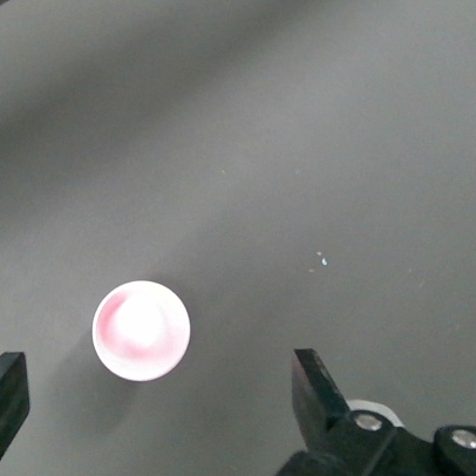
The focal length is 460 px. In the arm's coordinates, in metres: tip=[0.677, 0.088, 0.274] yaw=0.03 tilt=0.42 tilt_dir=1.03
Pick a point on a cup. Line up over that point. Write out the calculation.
Cup: at (142, 331)
Spot straight below the gripper: (118, 356)
Offset right in the image ≈ 0.019 m
Offset up in the image ≈ 0.018 m
Image right, in the arm's axes = (cos(yaw), sin(yaw)) = (cos(0.03), sin(0.03)) = (1.000, 0.030)
Image up, in the arm's axes = (-sin(yaw), cos(yaw)) = (-0.030, 1.000)
Move = offset right × image right + offset up × image up = 0.019 × (1.000, 0.030) + 0.018 × (-0.030, 1.000) = (0.018, 0.019) m
New position = tip + move = (0.677, 0.088) + (0.018, 0.019) = (0.695, 0.107) m
Distance to move = √(0.018² + 0.019²) = 0.026 m
Already lined up (within 0.02 m)? 0.026 ≥ 0.02, so no
